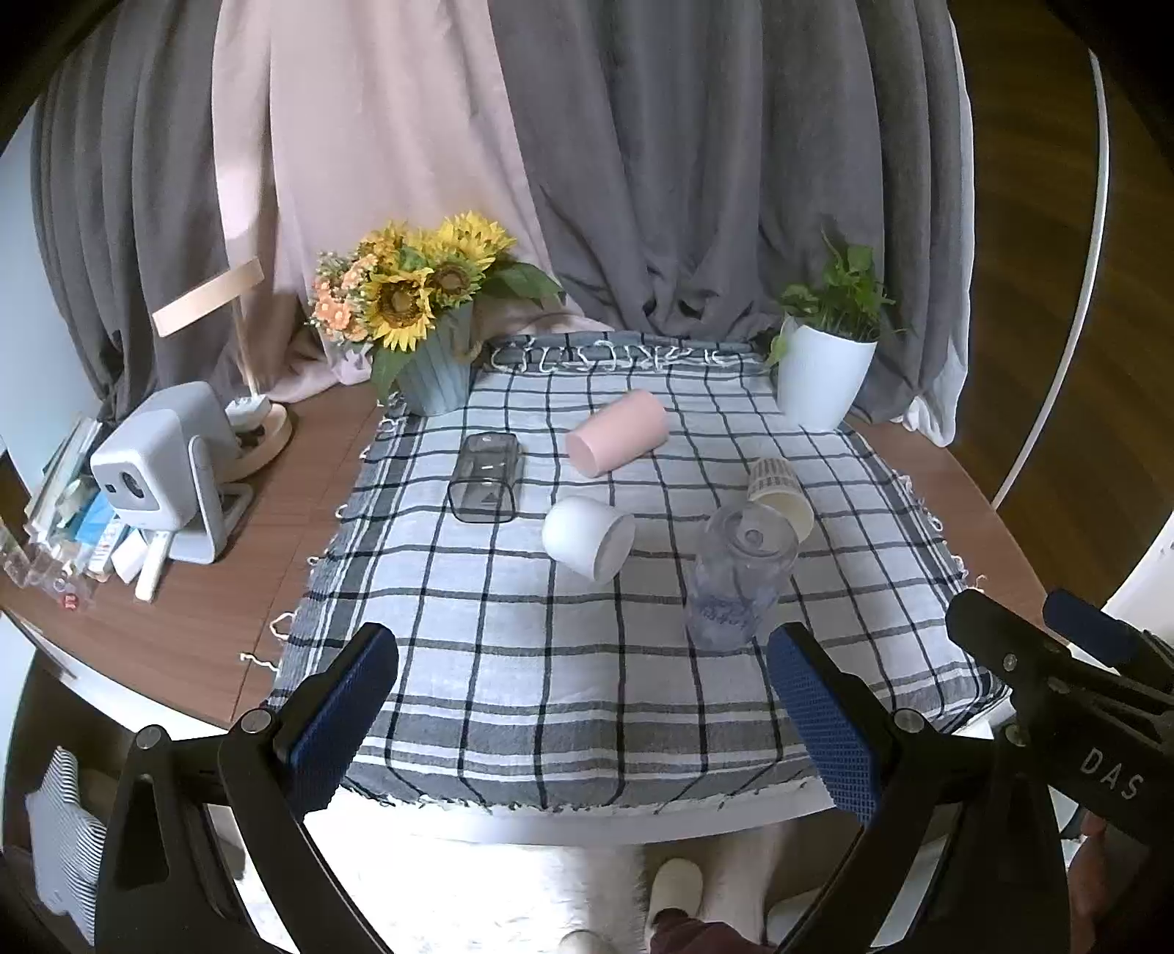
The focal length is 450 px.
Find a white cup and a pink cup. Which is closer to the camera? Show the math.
White cup: at (588, 534), depth ≈ 37.0 cm
Pink cup: at (621, 432), depth ≈ 49.2 cm
Comparison: 37.0 < 49.2
Closer: white cup
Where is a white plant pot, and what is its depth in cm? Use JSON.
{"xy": [821, 369], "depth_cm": 52.1}
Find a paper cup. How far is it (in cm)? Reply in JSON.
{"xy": [776, 488], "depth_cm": 40.1}
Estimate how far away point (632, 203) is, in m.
0.532
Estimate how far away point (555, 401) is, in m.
0.635
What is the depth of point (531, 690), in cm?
32.8
